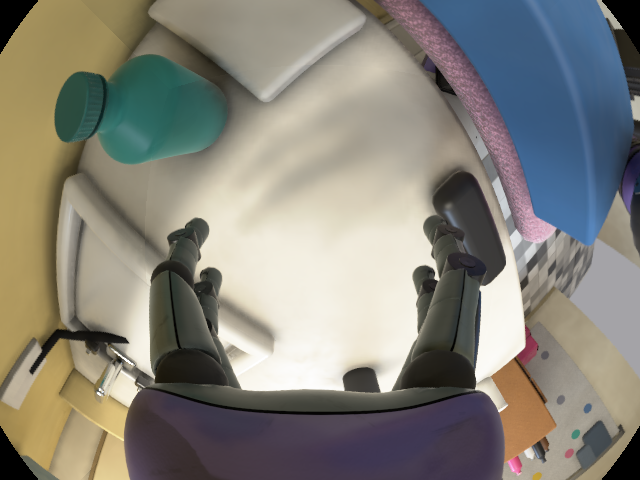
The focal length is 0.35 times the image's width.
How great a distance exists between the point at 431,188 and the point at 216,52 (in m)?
0.238

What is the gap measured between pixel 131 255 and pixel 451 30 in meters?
0.346

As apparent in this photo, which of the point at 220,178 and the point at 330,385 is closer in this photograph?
the point at 220,178

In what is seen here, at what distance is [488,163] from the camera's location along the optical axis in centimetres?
104.6

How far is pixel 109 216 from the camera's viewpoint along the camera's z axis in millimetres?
174

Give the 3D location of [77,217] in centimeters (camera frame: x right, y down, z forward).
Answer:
(-32.6, -3.0, 17.0)

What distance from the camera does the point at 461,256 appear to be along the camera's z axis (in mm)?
77

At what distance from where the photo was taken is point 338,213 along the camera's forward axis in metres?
0.216

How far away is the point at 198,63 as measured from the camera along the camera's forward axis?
0.140 m

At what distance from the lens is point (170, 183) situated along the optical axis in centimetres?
18.6

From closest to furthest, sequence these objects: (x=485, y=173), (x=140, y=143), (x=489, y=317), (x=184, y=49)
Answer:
(x=140, y=143)
(x=184, y=49)
(x=485, y=173)
(x=489, y=317)

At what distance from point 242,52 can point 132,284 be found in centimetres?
30.2

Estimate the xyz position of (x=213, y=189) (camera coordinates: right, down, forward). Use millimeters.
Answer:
(-103, -49, 195)

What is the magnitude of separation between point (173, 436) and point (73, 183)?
1.017ft

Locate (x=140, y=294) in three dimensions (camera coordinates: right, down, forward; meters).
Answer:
(-0.248, 0.075, 0.232)

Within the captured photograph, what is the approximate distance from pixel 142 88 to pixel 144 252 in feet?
0.626

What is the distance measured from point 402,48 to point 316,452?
260mm

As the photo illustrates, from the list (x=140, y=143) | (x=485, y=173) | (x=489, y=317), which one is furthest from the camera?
(x=489, y=317)

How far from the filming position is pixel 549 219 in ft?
0.419

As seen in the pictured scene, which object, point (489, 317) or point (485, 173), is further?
point (489, 317)

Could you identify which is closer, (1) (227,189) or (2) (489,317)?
(1) (227,189)

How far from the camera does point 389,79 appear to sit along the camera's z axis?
6.38 inches

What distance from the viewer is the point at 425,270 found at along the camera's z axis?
0.135m
